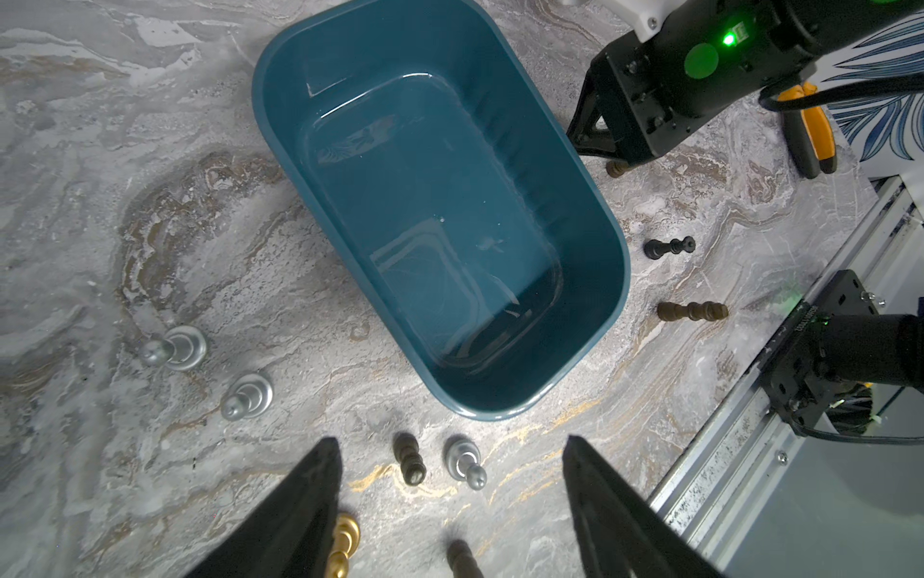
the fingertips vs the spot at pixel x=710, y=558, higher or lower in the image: higher
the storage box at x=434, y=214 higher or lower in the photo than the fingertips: higher
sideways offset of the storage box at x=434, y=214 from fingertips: 1.6 cm left
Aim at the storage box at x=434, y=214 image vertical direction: up
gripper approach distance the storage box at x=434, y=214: 17.9 cm
